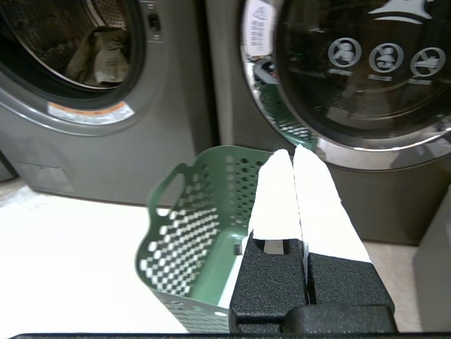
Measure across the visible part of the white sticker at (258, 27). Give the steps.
Physical span ≈ 5.3 cm
Edge pixels: (244, 27), (273, 29)
Span in pixels = √((273 − 244)² + (29 − 27)²) = 29 px
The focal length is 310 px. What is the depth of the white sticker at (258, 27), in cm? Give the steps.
Depth = focal length × physical span / span in pixels = 310 × 5.3 / 29 = 56.7 cm
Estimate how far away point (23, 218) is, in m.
0.947
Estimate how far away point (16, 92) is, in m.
0.775
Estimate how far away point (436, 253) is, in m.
0.702
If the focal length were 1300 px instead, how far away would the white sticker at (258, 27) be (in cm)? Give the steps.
Depth = focal length × physical span / span in pixels = 1300 × 5.3 / 29 = 237.6 cm
